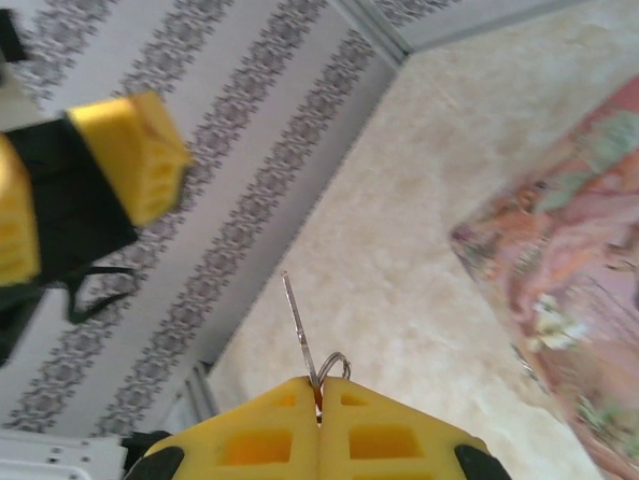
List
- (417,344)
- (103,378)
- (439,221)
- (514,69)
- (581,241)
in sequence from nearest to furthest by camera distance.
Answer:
(581,241) → (417,344) → (439,221) → (514,69) → (103,378)

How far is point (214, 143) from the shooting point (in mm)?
750

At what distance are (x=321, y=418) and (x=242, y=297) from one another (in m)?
0.771

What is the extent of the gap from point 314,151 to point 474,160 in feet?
1.274

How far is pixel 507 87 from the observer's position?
0.529 meters

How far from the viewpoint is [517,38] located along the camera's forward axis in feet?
1.853

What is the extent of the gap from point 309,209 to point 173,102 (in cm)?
31.5

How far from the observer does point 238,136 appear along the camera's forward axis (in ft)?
2.508

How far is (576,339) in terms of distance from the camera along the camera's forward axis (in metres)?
0.235

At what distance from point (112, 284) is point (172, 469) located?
0.743 m

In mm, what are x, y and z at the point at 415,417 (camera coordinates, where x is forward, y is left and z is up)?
(73, -17, -30)

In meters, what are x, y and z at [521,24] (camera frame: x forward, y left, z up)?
(0.574, -0.274, 0.293)

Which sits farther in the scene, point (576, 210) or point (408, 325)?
point (408, 325)

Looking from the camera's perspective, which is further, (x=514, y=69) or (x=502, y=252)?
(x=514, y=69)

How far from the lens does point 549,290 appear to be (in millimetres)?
261

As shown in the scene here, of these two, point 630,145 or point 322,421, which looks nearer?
point 322,421

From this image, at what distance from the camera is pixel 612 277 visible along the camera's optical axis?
0.237 m

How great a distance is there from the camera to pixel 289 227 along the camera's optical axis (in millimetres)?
838

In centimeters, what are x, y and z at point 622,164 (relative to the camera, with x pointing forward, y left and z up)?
(26.5, -19.0, 4.8)

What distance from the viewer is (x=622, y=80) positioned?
404mm

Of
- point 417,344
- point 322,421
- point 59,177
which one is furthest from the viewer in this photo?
point 417,344

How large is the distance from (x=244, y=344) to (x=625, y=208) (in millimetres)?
583

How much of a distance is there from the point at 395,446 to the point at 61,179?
18.7 centimetres
